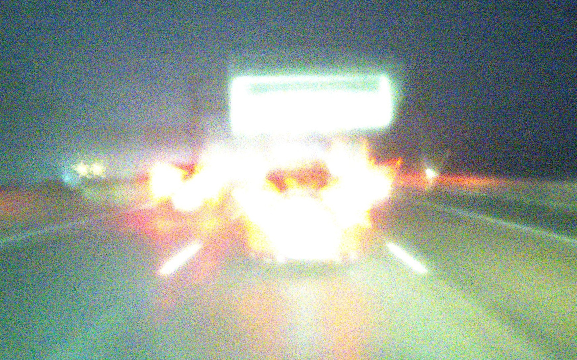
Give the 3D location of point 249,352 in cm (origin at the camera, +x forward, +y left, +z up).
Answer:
(941, 32, -139)

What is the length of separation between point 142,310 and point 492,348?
3.86 metres

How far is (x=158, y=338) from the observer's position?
10.1 metres

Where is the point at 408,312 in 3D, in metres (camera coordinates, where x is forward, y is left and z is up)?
(11.99, -1.24, -1.37)

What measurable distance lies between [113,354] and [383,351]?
2.19 m

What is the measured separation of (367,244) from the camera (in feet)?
49.3

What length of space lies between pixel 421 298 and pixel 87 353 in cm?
487

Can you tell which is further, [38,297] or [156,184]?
[156,184]

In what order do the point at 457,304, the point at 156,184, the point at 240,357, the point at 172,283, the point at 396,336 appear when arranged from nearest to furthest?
1. the point at 240,357
2. the point at 396,336
3. the point at 457,304
4. the point at 172,283
5. the point at 156,184

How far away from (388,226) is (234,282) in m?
2.13

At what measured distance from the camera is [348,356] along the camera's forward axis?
918 centimetres

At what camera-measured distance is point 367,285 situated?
1482 cm

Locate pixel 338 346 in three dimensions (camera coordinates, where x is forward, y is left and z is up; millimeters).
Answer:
(9737, -418, -1393)

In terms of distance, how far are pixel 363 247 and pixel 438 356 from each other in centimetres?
569

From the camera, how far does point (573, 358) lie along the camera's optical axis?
366 inches

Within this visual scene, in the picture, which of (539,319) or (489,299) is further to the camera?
(489,299)

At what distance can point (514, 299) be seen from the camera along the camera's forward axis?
13.2 metres

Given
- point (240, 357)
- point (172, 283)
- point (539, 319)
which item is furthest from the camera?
point (172, 283)

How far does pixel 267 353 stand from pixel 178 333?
1.59 meters

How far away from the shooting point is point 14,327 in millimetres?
10687

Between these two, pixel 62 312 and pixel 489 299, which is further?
pixel 489 299

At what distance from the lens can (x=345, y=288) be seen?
1490 centimetres

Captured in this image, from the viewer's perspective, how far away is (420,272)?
17032mm
